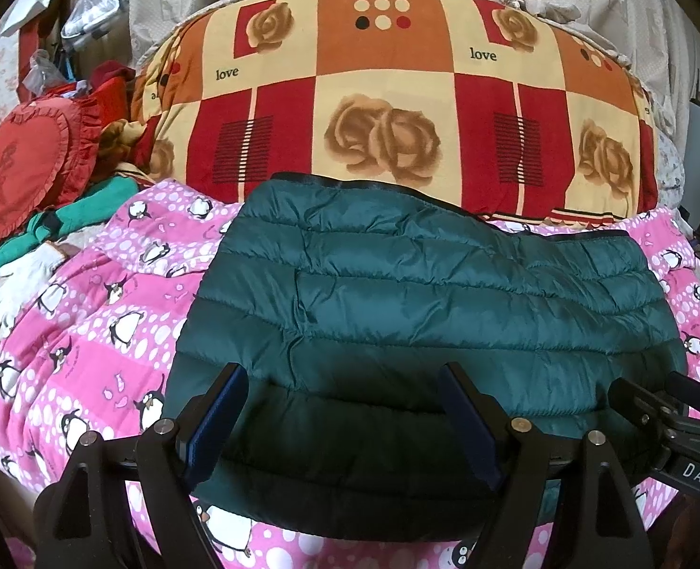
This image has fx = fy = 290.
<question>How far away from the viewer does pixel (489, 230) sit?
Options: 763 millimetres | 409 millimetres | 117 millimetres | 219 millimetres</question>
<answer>219 millimetres</answer>
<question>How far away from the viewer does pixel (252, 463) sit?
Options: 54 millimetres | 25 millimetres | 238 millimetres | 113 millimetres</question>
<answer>113 millimetres</answer>
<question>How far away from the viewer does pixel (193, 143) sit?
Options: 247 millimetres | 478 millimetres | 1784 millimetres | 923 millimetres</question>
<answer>478 millimetres</answer>
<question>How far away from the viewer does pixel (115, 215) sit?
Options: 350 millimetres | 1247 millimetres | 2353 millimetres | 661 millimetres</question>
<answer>350 millimetres</answer>
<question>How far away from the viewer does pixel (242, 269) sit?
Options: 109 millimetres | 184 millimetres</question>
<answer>184 millimetres</answer>
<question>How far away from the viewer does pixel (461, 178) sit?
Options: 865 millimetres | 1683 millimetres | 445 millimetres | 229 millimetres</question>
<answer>445 millimetres</answer>
